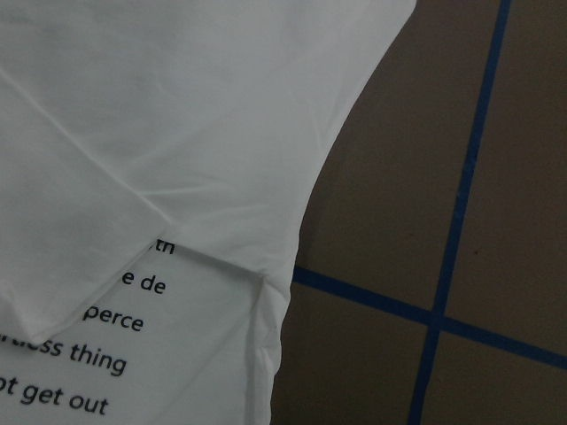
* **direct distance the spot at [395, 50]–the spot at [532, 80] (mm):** 132
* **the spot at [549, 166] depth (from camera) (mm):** 336
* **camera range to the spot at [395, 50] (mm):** 304
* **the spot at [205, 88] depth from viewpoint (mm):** 254
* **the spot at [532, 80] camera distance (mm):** 343
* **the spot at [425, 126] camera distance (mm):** 303
